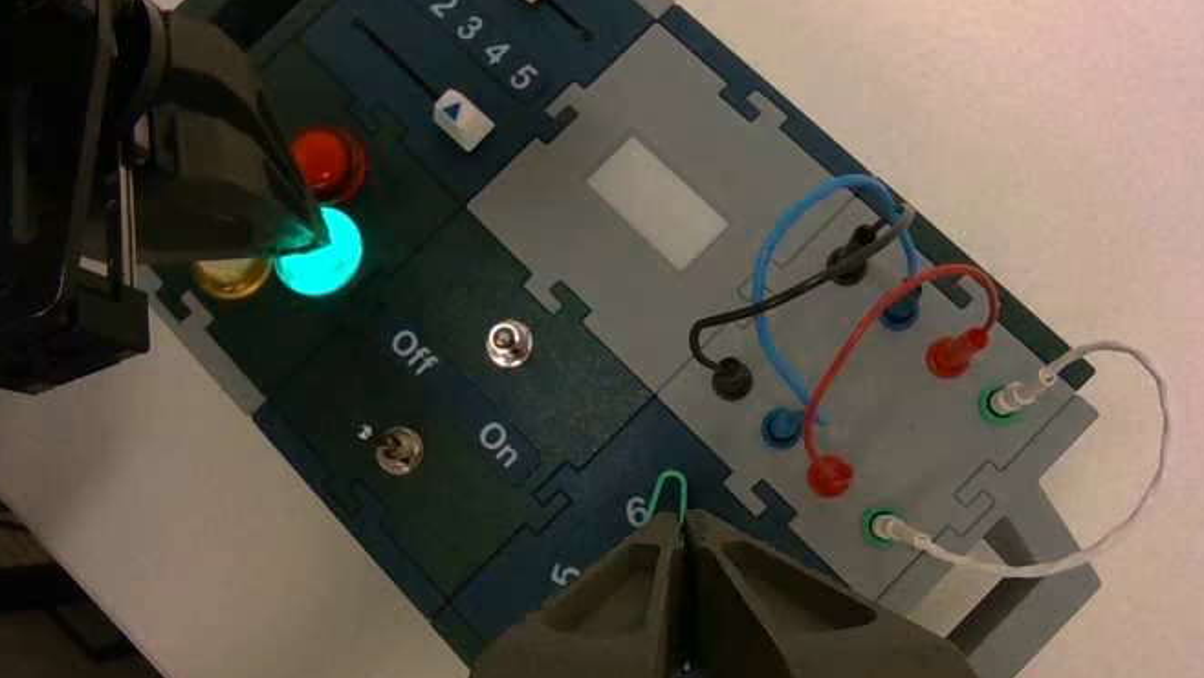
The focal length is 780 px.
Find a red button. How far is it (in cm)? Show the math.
Pixel: (327, 149)
Opposite edges: (317, 129), (351, 198)
Size in pixels = sqrt((351 - 317)^2 + (198 - 129)^2) = 77 px
Physical size: about 2.7 cm
Depth = focal length * physical size / size in pixels = 780 * 2.7 / 77 = 27.4 cm
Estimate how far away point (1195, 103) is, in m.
0.325
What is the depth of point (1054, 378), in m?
0.243
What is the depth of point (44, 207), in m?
0.155
